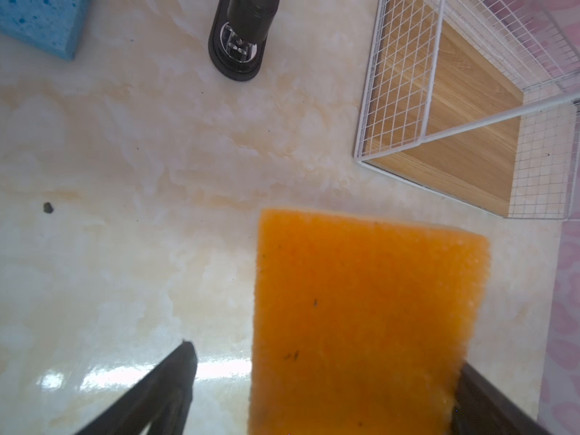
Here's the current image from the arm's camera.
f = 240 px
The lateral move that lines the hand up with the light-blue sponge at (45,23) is 15.1 centimetres to the left.
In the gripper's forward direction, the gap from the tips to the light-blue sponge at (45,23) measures 11.3 centimetres.
